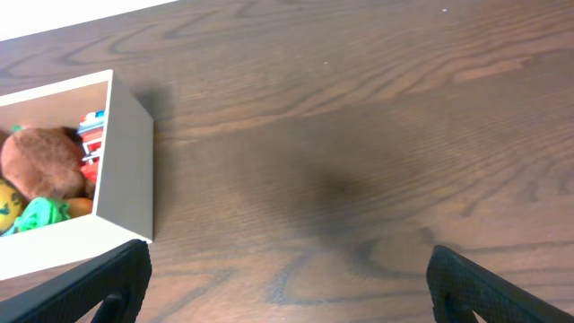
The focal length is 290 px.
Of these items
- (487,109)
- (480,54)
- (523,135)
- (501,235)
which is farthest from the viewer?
(480,54)

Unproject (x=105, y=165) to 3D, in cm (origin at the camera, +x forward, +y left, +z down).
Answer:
(28.2, 17.5, 0.5)

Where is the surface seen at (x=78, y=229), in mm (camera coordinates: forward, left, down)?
(262, 187, 63)

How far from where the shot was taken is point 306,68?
1.456ft

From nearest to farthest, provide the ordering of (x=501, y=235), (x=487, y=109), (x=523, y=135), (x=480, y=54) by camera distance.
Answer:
(x=501, y=235) → (x=523, y=135) → (x=487, y=109) → (x=480, y=54)

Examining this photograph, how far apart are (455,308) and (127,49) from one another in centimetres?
59.0

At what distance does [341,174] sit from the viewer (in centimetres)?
35.4

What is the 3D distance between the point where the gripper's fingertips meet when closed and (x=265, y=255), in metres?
0.23

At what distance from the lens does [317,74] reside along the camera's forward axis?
435mm

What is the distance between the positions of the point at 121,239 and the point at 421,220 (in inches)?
12.74

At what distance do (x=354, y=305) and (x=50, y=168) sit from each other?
35.8cm

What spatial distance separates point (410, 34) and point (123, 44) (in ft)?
1.62

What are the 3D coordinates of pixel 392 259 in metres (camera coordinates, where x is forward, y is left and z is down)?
(0.302, -0.113, 0.104)

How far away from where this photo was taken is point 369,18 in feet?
1.58

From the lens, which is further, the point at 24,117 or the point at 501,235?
the point at 24,117

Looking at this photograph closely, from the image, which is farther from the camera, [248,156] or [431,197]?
[248,156]

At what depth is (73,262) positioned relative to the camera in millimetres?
335

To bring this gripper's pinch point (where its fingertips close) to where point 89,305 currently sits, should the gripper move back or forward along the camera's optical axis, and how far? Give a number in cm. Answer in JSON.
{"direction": "back", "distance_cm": 2.6}

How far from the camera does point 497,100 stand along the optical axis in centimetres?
38.0

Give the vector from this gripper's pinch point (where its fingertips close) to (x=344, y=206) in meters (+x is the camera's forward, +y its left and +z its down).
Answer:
(0.240, -0.070, 0.019)

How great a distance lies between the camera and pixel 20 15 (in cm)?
53.8

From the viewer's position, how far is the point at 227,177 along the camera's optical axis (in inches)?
14.56

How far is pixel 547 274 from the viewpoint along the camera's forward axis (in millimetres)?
279

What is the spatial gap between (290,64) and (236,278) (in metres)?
0.32

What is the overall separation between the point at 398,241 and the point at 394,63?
0.26 meters

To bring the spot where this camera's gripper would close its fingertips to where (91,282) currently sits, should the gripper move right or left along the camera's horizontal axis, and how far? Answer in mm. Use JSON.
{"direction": "left", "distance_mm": 47}

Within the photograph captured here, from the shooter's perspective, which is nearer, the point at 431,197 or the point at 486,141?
the point at 431,197
